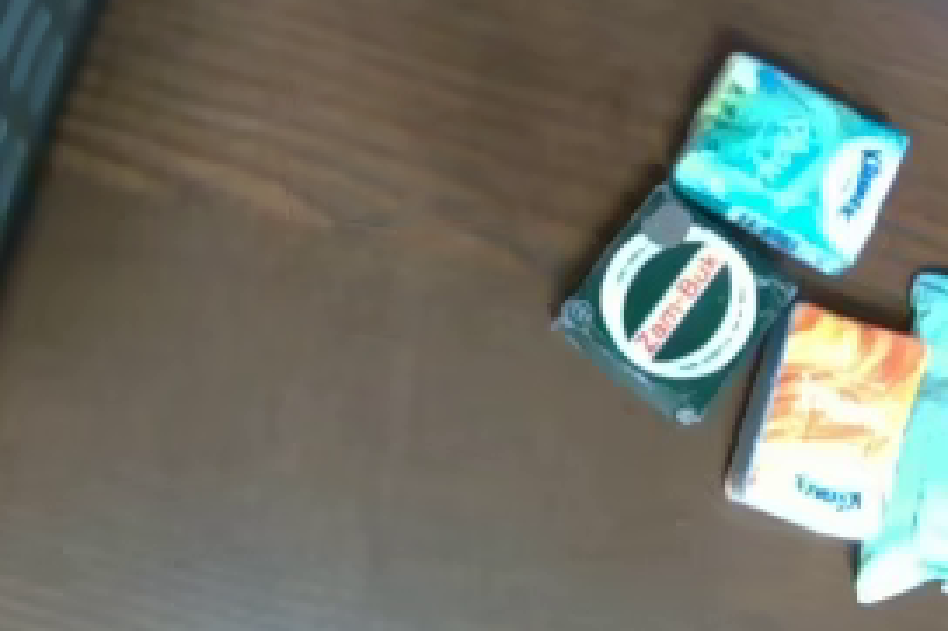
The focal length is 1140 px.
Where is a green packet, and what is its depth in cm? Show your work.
Position in the image: (674, 308)
Endpoints: (604, 251), (744, 360)
Size in the image = sqrt((744 - 604)^2 + (360 - 251)^2) = 177 px
Actual size ≈ 6.3 cm
Depth = focal length * actual size / size in the image = 1140 * 6.3 / 177 = 40.6 cm
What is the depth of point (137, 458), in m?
0.409
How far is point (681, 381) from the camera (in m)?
0.403
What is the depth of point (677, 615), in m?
0.420
